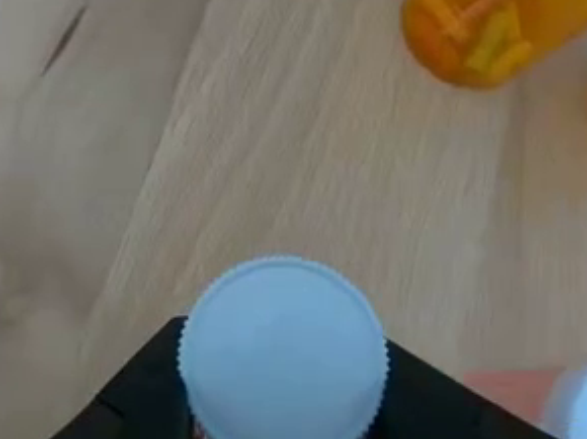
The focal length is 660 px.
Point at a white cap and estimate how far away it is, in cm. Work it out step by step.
Pixel: (282, 355)
Edges: (182, 333), (381, 400)
Span in pixels = √((381 - 182)² + (400 - 333)²) = 210 px
Physical span ≈ 2.6 cm
Depth = focal length · physical span / span in pixels = 660 · 2.6 / 210 = 8.2 cm
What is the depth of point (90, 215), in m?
0.199
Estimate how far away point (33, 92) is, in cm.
20.4
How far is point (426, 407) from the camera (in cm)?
7.3
